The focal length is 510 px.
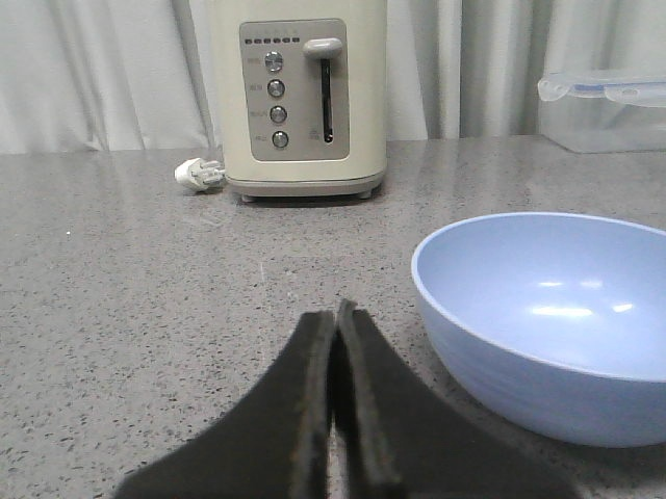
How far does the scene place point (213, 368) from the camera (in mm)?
250

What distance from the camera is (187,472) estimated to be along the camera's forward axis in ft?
0.197

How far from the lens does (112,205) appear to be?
0.483 meters

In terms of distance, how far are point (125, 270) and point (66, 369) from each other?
0.108 metres

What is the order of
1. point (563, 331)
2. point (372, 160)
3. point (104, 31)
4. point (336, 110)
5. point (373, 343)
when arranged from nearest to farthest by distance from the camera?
point (373, 343)
point (563, 331)
point (336, 110)
point (372, 160)
point (104, 31)

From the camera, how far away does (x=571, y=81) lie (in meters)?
0.571

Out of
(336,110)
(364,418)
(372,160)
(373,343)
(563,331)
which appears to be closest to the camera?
(364,418)

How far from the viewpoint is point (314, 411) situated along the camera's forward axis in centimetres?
7.6

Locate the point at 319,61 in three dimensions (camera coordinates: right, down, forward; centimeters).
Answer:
(-1.1, -12.8, 39.7)

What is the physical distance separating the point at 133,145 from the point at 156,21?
165mm

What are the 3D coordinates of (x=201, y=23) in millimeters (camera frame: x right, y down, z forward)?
(-161, -246, 622)

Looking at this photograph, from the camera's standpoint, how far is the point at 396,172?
54.7cm

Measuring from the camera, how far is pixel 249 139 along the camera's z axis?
16.86 inches

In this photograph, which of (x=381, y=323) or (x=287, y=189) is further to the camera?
(x=287, y=189)

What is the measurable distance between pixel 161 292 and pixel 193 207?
0.158 metres

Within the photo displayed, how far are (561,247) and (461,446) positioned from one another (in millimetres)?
230

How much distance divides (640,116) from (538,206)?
0.220 meters

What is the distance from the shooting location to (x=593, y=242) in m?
0.264

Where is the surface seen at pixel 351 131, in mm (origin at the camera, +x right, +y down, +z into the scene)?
(14, -79, 423)

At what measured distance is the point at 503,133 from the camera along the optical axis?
69.3 cm

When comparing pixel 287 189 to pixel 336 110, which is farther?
pixel 287 189

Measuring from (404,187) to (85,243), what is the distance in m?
0.282

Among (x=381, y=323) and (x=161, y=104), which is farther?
(x=161, y=104)
